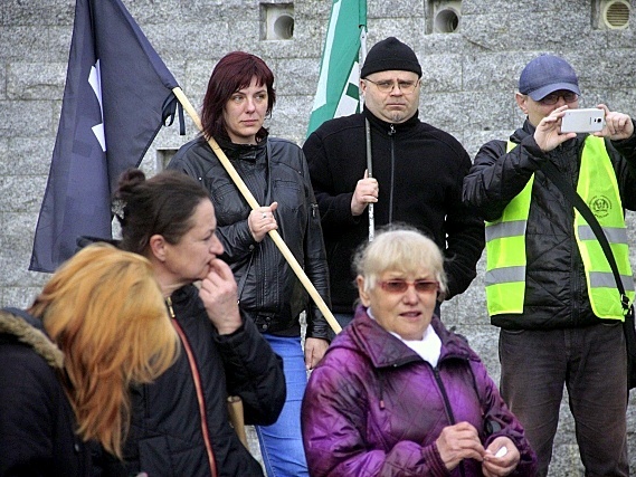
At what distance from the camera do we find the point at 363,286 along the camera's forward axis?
8538mm

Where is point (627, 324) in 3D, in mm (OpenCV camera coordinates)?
(1302, 362, 11071)

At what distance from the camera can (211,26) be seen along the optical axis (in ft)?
51.7

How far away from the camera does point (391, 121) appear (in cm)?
1173

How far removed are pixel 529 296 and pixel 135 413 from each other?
3741mm

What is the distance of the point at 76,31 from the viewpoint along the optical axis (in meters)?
11.0

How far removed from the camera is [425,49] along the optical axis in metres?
15.3

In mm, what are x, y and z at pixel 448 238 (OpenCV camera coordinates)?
(595, 0, 11989)

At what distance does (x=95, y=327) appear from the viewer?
6695mm

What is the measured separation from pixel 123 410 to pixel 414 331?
4.42ft

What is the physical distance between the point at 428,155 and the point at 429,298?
3.45 m

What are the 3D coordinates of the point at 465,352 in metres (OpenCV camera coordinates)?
(0.46, 0.36, 8.25)

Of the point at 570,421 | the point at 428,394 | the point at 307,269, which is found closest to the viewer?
the point at 428,394

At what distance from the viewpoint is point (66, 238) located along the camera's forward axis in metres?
10.3

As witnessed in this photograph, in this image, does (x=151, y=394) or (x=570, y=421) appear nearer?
(x=151, y=394)

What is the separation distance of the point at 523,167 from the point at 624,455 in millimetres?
1368

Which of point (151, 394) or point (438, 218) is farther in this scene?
point (438, 218)

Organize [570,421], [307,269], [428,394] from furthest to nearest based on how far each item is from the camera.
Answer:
[570,421], [307,269], [428,394]

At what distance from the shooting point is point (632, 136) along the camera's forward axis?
34.9 ft

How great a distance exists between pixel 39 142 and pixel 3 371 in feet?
32.0

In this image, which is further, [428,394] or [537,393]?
[537,393]

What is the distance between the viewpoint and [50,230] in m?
10.3

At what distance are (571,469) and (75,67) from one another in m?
4.91
